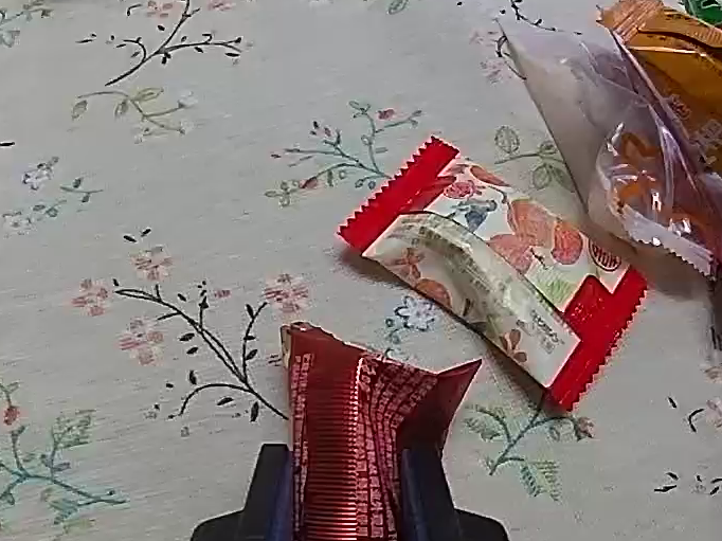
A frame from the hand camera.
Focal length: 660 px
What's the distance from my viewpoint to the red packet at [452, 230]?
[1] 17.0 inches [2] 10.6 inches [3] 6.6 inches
[3] 6.6 inches
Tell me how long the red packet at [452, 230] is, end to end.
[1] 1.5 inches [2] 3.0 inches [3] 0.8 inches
[2] 3.0 inches
